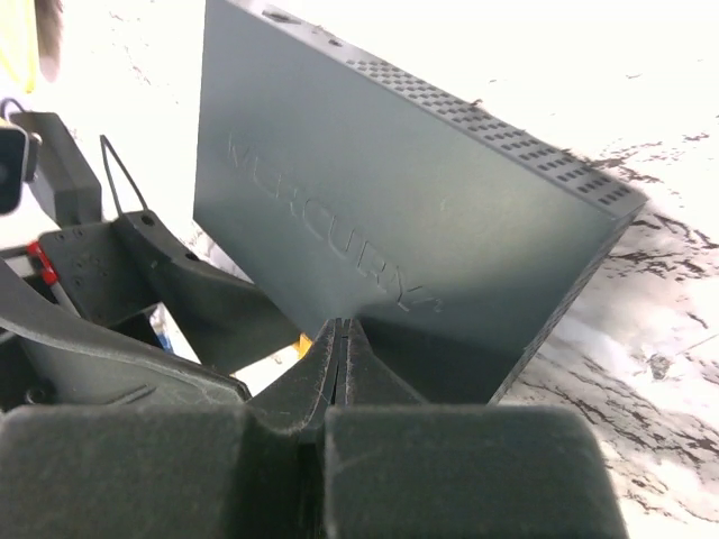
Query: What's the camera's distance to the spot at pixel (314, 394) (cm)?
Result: Somewhere near 8.4 cm.
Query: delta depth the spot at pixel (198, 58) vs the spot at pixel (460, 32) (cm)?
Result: Approximately 9.5 cm.
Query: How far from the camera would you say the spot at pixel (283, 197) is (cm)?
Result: Depth: 15.8 cm.
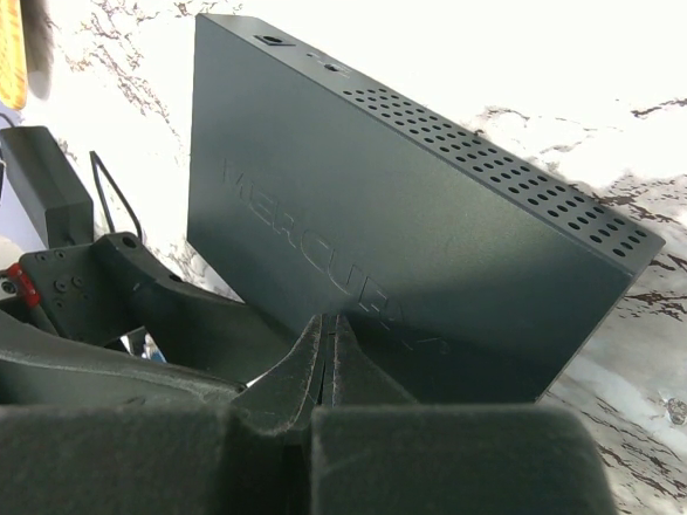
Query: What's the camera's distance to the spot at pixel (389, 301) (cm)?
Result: Somewhere near 13.3 cm.
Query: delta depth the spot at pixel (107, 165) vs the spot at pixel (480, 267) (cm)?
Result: Approximately 23.2 cm.
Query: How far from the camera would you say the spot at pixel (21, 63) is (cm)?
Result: Depth: 34.6 cm.
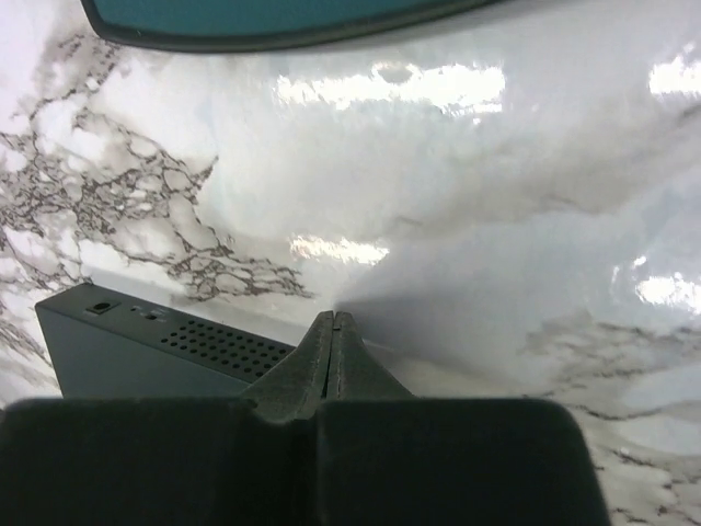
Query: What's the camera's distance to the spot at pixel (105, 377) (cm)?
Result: Somewhere near 18.7 cm.
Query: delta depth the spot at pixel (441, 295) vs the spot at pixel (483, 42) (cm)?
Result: Approximately 3.0 cm.
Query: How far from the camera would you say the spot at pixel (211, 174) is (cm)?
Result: Depth: 15.2 cm.
